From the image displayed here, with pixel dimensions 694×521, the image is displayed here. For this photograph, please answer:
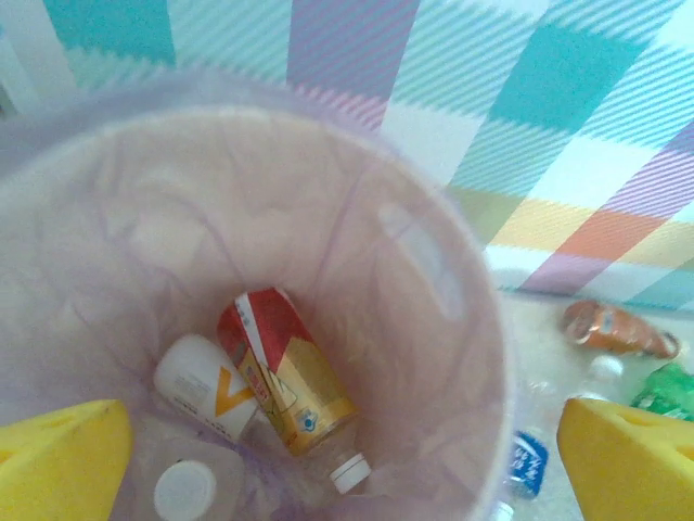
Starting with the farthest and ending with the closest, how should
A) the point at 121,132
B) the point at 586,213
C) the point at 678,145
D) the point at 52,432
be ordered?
the point at 586,213 → the point at 678,145 → the point at 121,132 → the point at 52,432

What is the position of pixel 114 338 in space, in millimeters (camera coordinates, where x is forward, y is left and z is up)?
(329, 176, -59)

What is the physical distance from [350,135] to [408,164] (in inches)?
1.56

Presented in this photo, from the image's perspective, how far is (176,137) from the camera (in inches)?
10.03

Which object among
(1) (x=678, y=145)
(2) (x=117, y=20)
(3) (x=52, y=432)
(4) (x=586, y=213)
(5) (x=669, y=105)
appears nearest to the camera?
(3) (x=52, y=432)

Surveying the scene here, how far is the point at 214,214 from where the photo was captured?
0.312 metres

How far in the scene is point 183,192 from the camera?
28.7cm

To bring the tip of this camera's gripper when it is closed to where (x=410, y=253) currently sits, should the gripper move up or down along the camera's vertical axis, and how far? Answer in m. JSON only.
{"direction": "up", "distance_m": 0.041}

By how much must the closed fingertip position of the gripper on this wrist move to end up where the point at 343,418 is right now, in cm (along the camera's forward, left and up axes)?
(24.3, -0.1, -8.8)

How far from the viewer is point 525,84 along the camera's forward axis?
34.3cm

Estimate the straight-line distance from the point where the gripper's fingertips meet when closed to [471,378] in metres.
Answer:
0.147

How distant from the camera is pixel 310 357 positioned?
363 millimetres

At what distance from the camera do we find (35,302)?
23.4cm

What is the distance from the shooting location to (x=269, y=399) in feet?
1.143

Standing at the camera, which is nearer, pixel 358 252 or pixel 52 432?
pixel 52 432

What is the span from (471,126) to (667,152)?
0.631ft

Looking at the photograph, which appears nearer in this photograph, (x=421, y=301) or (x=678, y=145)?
(x=421, y=301)

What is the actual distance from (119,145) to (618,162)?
43.0 centimetres

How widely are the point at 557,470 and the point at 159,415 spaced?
1.370 ft

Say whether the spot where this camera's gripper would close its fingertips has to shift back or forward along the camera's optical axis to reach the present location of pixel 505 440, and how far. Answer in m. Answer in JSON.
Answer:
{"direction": "forward", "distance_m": 0.087}

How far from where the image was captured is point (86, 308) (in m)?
0.281

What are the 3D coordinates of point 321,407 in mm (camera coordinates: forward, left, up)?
(334, 15, -114)

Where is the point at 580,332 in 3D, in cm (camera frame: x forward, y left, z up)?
(53.1, -30.1, -8.9)

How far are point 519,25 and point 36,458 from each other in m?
0.358

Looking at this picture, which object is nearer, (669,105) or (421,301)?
(421,301)

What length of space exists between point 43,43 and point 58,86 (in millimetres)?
38

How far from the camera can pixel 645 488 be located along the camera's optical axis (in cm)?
6.8
